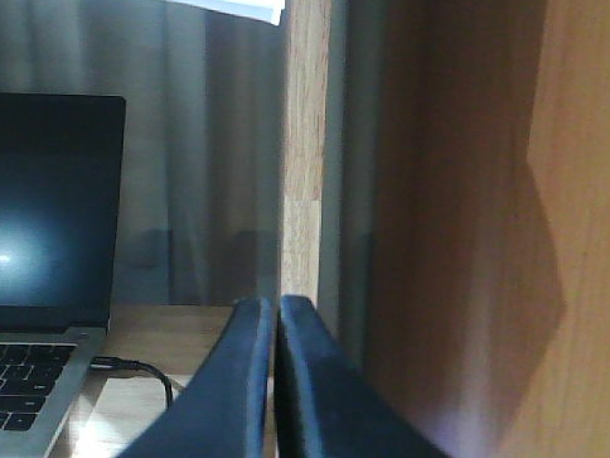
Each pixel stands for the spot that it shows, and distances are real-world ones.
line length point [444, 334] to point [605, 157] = 0.239 m
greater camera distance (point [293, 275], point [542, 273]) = Point [542, 273]
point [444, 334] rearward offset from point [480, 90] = 0.094 m
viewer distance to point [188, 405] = 0.080 m
